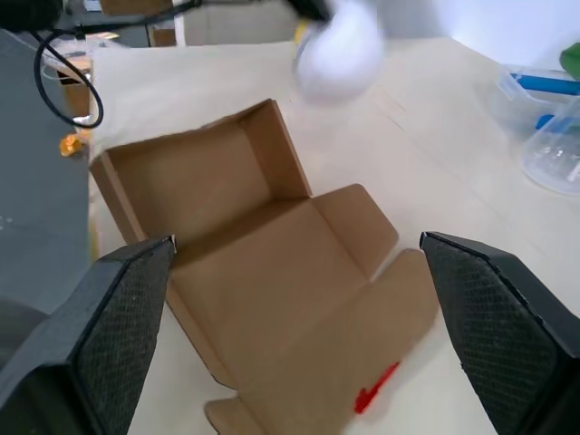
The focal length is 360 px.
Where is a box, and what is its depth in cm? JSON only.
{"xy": [296, 358], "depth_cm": 23.2}
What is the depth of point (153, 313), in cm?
8.6
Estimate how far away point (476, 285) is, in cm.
7.5
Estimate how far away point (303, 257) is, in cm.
27.9
